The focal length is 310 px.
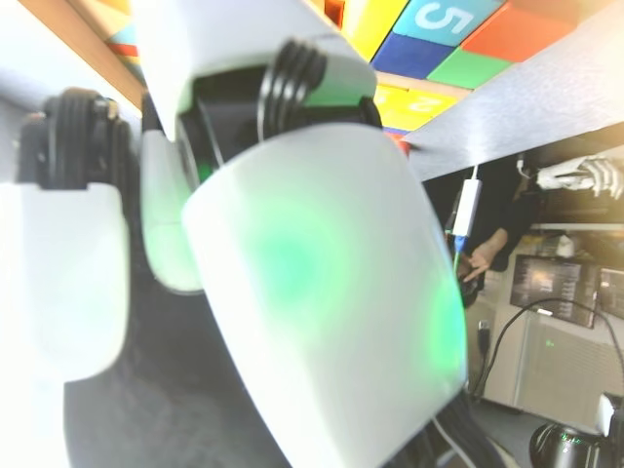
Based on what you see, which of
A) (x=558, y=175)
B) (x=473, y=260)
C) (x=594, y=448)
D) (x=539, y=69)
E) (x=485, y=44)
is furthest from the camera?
(x=473, y=260)

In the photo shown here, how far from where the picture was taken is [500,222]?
125.9 centimetres

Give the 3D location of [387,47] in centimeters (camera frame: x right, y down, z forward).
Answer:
(3.2, -9.0, 13.2)

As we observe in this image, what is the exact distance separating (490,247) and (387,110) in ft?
3.92

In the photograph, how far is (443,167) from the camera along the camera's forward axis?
485mm

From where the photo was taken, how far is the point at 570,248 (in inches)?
70.78

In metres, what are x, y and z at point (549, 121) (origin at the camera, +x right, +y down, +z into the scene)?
(0.215, -0.120, 0.272)

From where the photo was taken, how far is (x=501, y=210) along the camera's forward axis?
1.28 m

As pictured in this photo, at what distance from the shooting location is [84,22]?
0.17 metres

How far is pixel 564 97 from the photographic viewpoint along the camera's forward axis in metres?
0.23

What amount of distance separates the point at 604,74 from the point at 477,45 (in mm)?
148

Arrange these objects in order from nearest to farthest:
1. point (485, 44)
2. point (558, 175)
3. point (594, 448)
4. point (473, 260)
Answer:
point (485, 44) → point (594, 448) → point (558, 175) → point (473, 260)

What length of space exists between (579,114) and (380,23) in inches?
9.53

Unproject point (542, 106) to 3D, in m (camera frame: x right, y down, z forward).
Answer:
(0.189, -0.121, 0.246)

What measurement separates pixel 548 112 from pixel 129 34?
0.33m

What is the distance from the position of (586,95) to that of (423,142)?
175 mm

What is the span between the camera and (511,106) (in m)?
0.25

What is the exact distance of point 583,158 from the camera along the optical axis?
79.3 cm

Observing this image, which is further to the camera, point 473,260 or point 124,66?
point 473,260

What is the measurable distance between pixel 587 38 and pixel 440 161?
0.29 m

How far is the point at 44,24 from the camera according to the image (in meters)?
0.15

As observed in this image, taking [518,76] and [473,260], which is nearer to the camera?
[518,76]

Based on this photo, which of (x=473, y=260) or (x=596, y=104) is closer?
(x=596, y=104)
